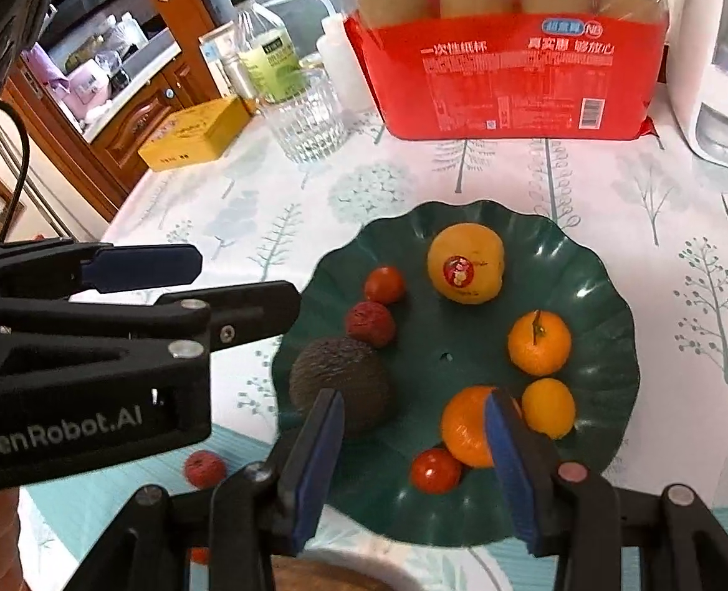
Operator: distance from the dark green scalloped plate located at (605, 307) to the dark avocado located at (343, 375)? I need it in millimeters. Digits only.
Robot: 172
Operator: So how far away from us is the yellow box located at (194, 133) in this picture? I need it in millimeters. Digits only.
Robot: 481
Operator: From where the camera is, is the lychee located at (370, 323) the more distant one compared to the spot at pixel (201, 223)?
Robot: No
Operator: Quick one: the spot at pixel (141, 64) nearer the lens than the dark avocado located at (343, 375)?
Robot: No
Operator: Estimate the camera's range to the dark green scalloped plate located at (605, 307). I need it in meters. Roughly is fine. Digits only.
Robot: 0.21
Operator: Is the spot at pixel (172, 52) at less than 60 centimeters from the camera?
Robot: No
